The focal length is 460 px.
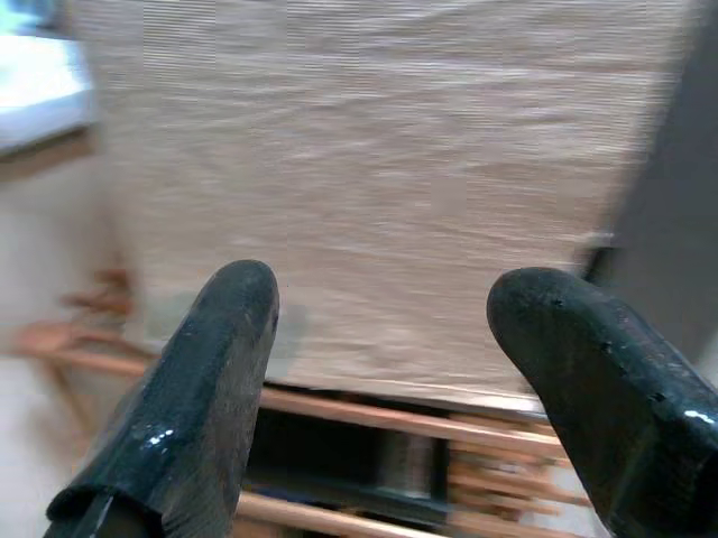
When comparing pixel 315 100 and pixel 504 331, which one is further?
pixel 315 100

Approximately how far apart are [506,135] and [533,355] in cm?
15.8

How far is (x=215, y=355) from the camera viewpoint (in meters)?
0.06

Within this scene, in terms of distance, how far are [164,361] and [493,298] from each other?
67 millimetres

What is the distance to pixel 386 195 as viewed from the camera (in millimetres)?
247

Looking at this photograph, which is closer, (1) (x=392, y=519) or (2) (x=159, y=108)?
(2) (x=159, y=108)

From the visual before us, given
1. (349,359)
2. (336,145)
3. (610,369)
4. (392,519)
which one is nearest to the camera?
(610,369)

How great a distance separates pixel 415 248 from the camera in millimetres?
261

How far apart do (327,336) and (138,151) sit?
0.544ft

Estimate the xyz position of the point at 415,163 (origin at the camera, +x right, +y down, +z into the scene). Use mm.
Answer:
(29, -52, 234)

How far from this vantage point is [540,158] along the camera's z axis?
0.22m

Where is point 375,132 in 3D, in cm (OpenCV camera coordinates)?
(0.8, -6.6, 23.0)

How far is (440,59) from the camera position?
0.21m

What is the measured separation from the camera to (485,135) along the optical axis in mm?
220

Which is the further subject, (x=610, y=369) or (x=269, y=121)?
(x=269, y=121)

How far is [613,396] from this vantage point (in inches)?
2.53

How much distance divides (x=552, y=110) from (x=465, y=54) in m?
0.05

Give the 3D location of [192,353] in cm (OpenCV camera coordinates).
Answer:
(-2.3, 1.3, 6.3)

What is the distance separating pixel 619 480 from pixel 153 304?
0.33m

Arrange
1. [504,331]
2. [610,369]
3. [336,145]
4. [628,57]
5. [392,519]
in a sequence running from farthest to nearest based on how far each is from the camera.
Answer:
[392,519] → [336,145] → [628,57] → [504,331] → [610,369]

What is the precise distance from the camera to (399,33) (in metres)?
0.20

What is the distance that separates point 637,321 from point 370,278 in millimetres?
213

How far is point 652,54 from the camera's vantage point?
0.19 meters
